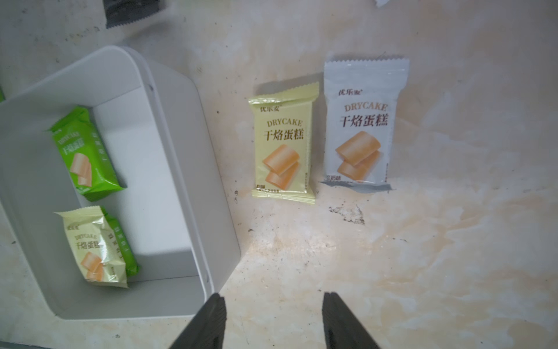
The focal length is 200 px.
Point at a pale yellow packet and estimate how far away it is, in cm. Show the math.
Pixel: (93, 245)
Endpoints: (74, 257), (117, 240)
Span in the image = sqrt((117 - 74)^2 + (257 - 240)^2) = 46 px
Physical span ≈ 4.7 cm
Distance = focal length * physical span / span in the image = 200 * 4.7 / 46 = 20.4 cm
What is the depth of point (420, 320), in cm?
16.8
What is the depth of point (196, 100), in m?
0.16
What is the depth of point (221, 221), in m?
0.17
